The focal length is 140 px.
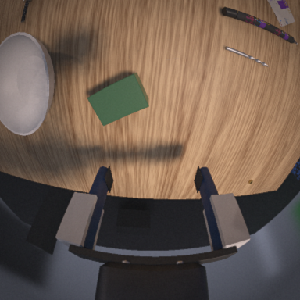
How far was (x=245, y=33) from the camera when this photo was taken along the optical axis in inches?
3.64

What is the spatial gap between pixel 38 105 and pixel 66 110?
0.145 feet

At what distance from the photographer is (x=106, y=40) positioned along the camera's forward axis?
106 millimetres

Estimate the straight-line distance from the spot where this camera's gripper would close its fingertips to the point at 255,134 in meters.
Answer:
0.17

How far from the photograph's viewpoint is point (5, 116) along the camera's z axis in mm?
112

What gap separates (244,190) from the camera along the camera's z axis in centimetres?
25.5

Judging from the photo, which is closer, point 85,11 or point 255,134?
point 85,11

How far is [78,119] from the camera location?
0.16 meters

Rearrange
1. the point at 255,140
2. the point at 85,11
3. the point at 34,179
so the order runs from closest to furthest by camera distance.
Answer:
1. the point at 85,11
2. the point at 255,140
3. the point at 34,179

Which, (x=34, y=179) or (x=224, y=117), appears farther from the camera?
(x=34, y=179)

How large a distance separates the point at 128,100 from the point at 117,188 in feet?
0.55

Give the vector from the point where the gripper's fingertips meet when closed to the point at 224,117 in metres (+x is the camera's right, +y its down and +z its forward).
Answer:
(0.092, -0.069, 0.011)

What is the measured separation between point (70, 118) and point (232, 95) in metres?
0.21

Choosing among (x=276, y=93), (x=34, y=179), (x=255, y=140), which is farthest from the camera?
(x=34, y=179)

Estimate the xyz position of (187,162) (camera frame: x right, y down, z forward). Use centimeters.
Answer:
(5.7, 1.9, 20.1)

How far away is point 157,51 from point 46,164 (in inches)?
9.89

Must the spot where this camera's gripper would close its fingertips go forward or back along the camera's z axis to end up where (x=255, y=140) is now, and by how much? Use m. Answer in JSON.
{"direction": "forward", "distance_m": 0.030}

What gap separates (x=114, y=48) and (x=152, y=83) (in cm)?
5.8

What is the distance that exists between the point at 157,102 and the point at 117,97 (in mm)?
51

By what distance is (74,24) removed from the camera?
0.294 ft

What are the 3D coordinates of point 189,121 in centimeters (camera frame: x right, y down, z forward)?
(4.9, -3.5, 16.3)

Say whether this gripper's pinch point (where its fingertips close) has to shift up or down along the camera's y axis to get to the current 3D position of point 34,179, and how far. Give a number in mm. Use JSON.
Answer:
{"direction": "down", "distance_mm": 40}

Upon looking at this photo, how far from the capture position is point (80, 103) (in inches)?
5.75

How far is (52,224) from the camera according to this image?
89.5 cm

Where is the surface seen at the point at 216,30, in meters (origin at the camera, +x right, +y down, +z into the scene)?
(0.072, -0.131, 0.097)

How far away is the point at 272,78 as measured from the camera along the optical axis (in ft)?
0.39
